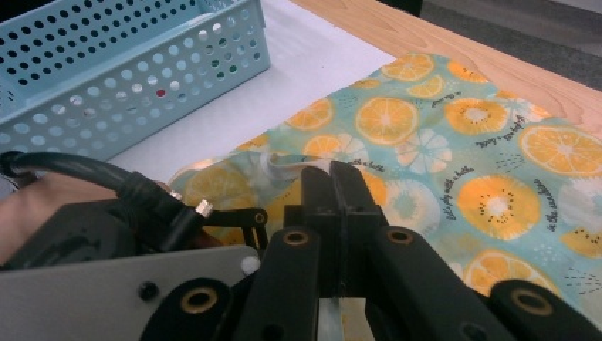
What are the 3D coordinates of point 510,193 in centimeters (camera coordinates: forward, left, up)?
(21.0, -14.4, -1.6)

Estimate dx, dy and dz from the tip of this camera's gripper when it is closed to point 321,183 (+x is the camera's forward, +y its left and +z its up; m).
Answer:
(-0.011, 0.002, 0.002)

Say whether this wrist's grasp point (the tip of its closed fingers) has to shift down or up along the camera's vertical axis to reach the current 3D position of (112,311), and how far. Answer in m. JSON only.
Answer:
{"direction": "down", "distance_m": 0.026}

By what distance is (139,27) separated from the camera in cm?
41.7

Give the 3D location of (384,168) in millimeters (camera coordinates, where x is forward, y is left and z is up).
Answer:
(243, -66, 1)

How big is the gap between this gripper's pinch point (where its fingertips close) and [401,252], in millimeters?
49

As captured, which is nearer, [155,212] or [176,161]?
[155,212]

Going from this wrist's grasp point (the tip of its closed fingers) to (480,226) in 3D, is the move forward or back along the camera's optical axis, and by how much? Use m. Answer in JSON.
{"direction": "forward", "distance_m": 0.091}

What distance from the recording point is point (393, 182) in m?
0.234

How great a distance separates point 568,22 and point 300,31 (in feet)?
4.693

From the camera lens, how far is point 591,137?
0.214 meters

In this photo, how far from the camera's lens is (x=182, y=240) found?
0.368 ft

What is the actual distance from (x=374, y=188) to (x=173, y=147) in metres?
0.195

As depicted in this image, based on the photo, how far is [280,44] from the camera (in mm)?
371

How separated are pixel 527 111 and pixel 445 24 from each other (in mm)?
1394

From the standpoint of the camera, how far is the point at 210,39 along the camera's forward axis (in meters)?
0.283

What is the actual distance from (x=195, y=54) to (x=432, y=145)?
0.736 ft

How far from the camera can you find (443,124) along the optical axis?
0.825 feet

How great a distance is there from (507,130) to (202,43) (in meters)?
0.265

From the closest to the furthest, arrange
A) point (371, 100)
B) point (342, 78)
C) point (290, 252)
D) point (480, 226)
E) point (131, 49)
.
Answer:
point (290, 252) < point (480, 226) < point (371, 100) < point (342, 78) < point (131, 49)

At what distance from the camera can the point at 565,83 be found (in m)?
0.288

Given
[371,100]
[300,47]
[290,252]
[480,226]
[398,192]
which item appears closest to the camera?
[290,252]

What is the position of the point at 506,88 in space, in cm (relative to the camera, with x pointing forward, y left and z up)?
(29.5, -19.8, 7.8)

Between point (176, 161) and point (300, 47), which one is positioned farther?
point (300, 47)

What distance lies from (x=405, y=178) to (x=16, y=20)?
454 mm

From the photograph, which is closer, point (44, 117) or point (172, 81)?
point (44, 117)

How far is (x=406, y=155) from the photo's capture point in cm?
24.5
